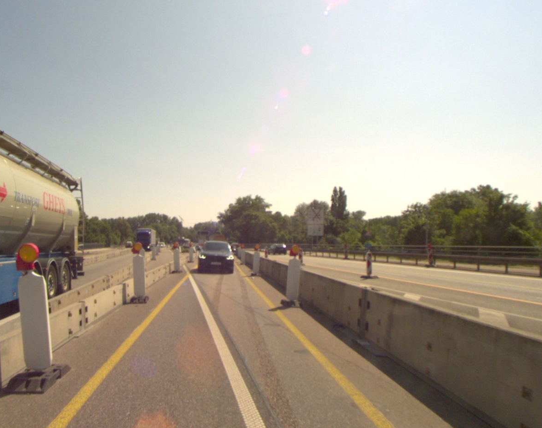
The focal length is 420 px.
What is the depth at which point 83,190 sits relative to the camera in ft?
45.4

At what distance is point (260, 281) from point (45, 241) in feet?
32.4

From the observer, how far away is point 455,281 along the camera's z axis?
63.4 feet

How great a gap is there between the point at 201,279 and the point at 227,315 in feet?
28.2

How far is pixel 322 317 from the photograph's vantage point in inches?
379

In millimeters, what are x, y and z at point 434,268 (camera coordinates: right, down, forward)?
(9585, 3410, 27105)

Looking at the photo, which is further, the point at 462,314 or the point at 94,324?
the point at 462,314

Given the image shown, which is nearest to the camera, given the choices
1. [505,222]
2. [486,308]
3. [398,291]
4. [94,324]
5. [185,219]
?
[94,324]

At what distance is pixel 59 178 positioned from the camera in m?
11.4

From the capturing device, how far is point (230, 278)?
18950mm

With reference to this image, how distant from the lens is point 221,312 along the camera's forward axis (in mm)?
9595

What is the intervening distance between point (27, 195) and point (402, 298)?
11.3 meters

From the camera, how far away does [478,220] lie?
3187 cm

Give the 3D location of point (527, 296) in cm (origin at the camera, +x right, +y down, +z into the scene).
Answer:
(784, 267, 1442)

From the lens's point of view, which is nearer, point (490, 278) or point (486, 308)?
point (486, 308)

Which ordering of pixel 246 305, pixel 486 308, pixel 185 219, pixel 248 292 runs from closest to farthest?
1. pixel 246 305
2. pixel 486 308
3. pixel 248 292
4. pixel 185 219

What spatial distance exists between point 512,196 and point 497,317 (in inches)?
963

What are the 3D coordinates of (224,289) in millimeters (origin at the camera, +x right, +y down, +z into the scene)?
(-1735, 2649, 14397)

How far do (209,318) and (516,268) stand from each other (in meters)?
22.1

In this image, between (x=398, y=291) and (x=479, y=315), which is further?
(x=398, y=291)

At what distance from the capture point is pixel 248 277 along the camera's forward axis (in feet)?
64.9

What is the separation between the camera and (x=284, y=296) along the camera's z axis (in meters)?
13.3

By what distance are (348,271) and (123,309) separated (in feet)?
54.9
